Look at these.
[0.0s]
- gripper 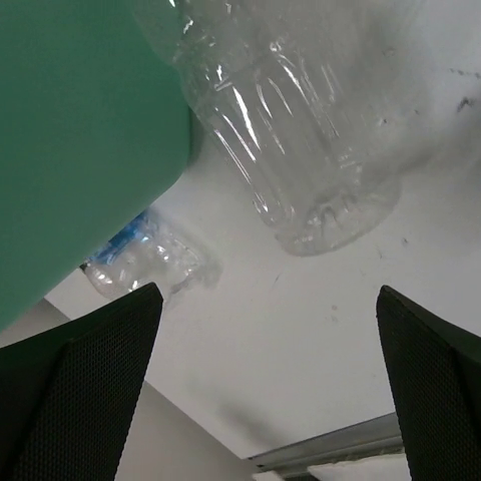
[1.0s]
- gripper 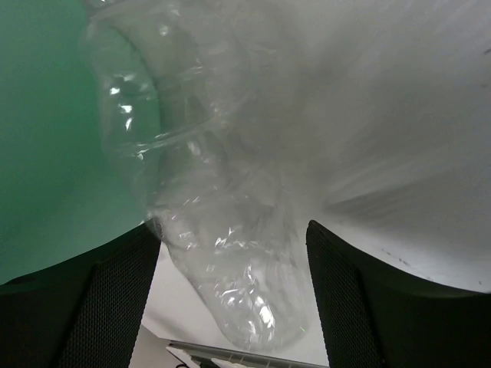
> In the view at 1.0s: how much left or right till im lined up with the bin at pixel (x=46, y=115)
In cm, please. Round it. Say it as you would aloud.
Seven centimetres to the left
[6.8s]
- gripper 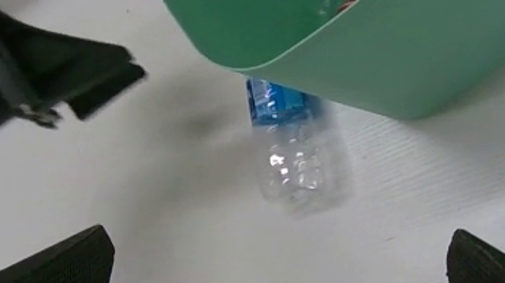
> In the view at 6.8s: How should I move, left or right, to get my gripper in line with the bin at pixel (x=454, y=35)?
Right
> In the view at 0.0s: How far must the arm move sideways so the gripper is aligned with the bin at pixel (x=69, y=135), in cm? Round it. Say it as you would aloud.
Nine centimetres to the left
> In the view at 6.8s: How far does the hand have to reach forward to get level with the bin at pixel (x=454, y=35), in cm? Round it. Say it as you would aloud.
Twenty-two centimetres
